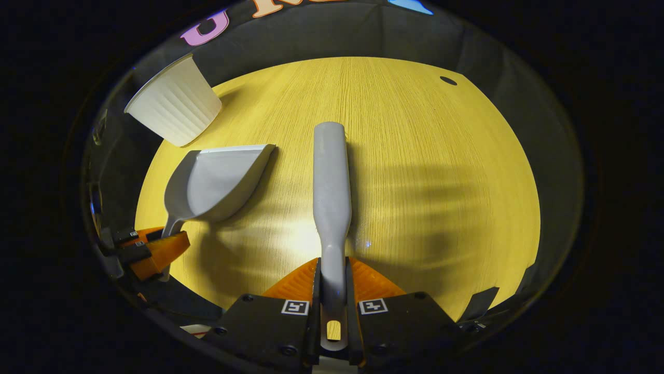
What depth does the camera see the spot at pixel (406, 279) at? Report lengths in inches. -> 5 in
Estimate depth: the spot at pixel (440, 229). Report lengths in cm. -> 14 cm
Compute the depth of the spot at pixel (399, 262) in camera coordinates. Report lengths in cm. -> 14 cm
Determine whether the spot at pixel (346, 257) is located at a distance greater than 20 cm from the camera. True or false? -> false
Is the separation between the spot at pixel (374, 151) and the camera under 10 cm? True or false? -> false
